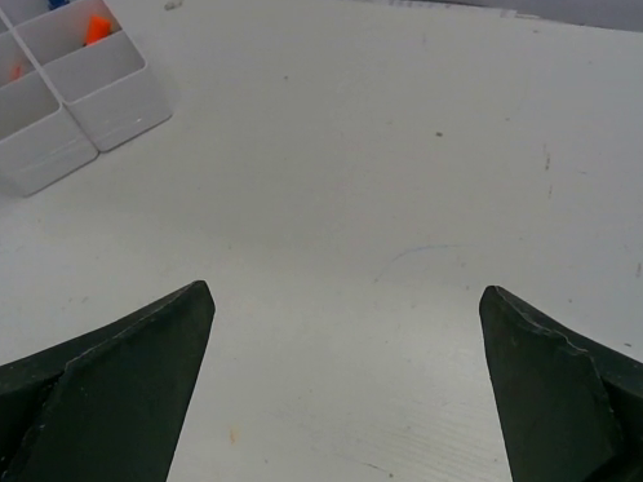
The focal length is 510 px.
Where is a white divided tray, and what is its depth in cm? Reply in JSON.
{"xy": [102, 79], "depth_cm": 55.2}
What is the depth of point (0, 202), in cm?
54.1
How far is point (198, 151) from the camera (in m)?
0.550
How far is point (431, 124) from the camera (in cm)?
53.2
